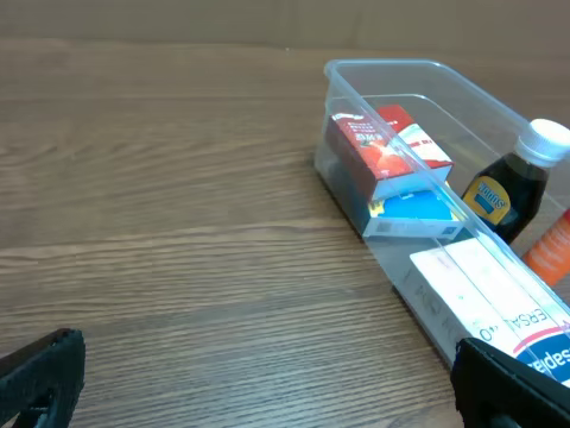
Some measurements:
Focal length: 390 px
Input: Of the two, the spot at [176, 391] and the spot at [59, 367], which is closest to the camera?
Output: spot at [59, 367]
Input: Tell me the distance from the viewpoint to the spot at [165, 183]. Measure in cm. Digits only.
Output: 33.2
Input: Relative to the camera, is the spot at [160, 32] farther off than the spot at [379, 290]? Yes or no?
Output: Yes
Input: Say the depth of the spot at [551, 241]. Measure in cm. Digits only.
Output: 27.0
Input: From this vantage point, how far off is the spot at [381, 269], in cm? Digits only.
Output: 30.6
